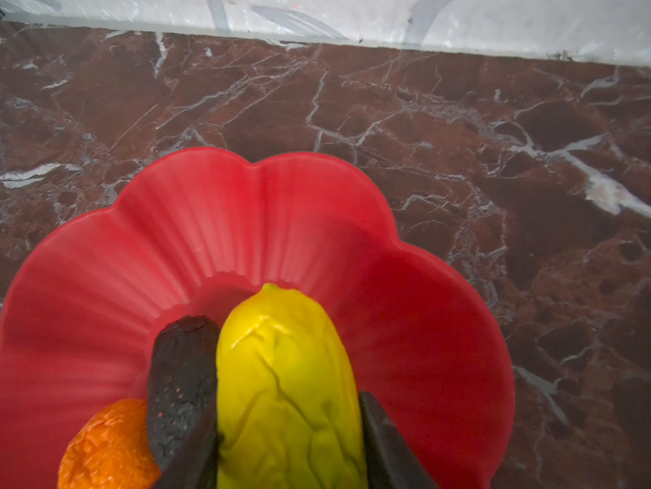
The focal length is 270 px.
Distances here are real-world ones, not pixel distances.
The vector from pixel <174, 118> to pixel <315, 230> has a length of 182 millimeters.
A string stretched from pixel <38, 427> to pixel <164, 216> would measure 125 millimeters.
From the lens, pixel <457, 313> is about 125 millimeters away.
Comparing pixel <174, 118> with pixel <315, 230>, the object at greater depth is pixel <174, 118>.
